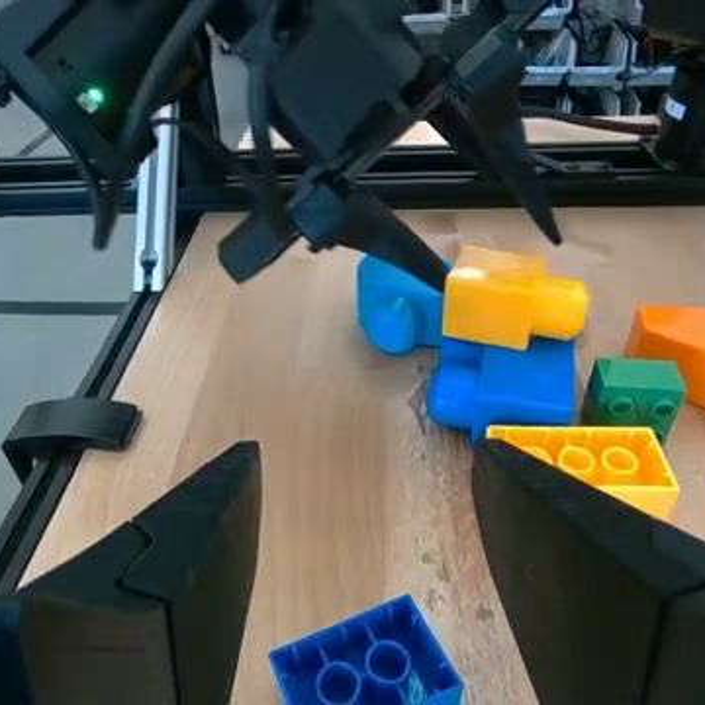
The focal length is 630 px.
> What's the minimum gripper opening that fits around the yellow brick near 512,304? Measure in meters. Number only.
0.041
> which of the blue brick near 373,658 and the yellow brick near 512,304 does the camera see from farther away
yellow brick
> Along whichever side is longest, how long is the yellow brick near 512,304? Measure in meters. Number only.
0.059
